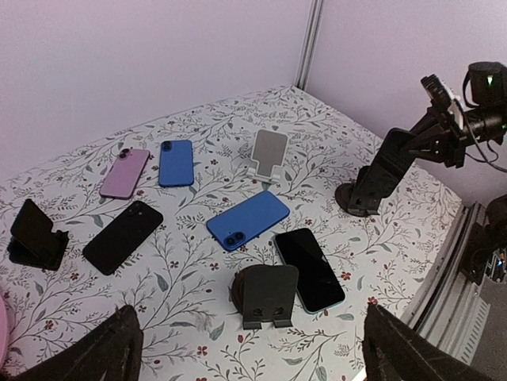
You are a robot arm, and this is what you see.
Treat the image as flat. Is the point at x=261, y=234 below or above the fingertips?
above
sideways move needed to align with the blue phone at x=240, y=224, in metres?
left 0.020 metres
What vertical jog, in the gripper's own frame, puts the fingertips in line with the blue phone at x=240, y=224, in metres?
down 0.169 metres
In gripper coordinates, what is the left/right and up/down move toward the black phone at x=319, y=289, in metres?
right 0.103 metres; down 0.220 metres
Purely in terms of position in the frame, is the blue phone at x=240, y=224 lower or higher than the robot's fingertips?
higher
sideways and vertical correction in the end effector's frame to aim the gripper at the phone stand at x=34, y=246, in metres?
left 0.327 metres; down 0.127 metres
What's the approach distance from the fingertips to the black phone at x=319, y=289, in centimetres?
21.8 centimetres
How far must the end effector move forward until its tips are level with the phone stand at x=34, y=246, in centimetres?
17.7 centimetres
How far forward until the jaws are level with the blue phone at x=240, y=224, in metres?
0.326 metres
